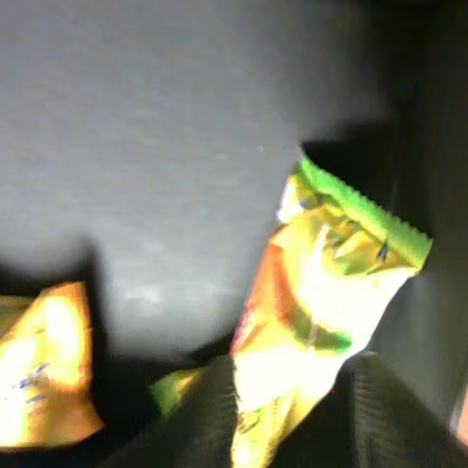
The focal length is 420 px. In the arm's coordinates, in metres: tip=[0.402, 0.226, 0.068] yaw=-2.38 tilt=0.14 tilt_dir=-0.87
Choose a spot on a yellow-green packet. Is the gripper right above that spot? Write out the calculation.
Yellow-green packet: at (328, 278)
Going straight down, the gripper lands at: (290, 309)
Offset right in the picture ≈ 0.012 m
Offset up in the picture ≈ 0.011 m
Picture right, in the arm's axes = (cos(yaw), sin(yaw)) = (cos(-2.38), sin(-2.38)) = (-0.724, -0.690)
Picture up, in the arm's axes = (-sin(yaw), cos(yaw)) = (0.690, -0.724)
Move = offset right × picture right + offset up × picture up = 0.012 × (-0.724, -0.690) + 0.011 × (0.690, -0.724) = (-0.001, -0.016) m
New position = tip + move = (0.402, 0.226) + (-0.001, -0.016) = (0.401, 0.210) m
Distance to move = √((-0.001)² + (-0.016)²) = 0.016 m
Lined up (within 0.02 m)? 0.016 < 0.02, so yes
